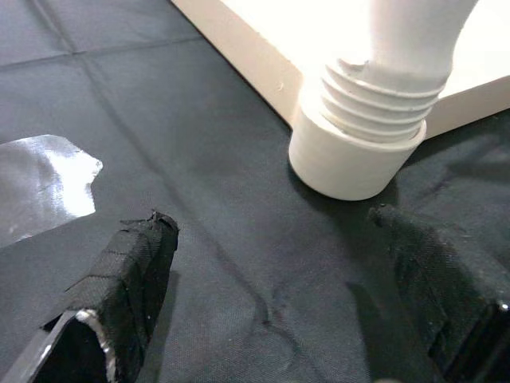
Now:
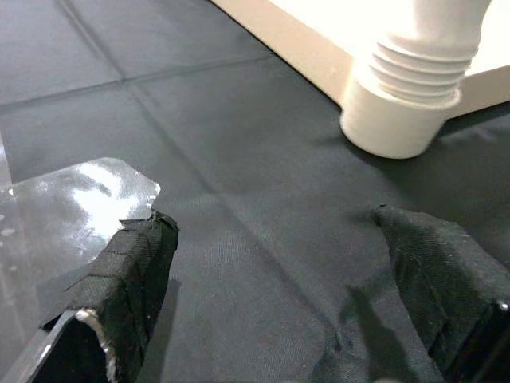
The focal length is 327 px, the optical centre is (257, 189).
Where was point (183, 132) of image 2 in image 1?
[133, 110]
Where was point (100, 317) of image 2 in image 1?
on the gripper
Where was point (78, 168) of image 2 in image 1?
[17, 145]
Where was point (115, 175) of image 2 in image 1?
[57, 153]
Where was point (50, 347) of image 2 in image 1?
on the gripper
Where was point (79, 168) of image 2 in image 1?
[18, 145]
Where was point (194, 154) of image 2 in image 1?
[142, 134]
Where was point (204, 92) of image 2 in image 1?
[159, 71]
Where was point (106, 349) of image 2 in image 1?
on the gripper
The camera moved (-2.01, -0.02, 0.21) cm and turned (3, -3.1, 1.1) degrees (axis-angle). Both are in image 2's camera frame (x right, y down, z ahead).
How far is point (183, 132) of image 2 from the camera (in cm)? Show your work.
Match in image 1: (133, 110)
Lens distortion: small
Without the rotation = (133, 110) rotated by (-3, 3.1, -1.1) degrees = (153, 131)
Disparity in x = 153 - 183 = -30 px
Pixels from centre = 153 - 257 = -104 px
Depth = (focal length * move right - pixels from centre * move ahead) / disparity = (327 * (-2.01) - (-104) * 0.21) / (-30) = (-657.27 - (-21.84)) / (-30) = -635.43 / (-30) = 21.2 cm
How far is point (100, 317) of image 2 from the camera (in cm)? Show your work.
Match in image 1: it moves with the camera, so can't triangulate
Estimated depth: about 6.1 cm
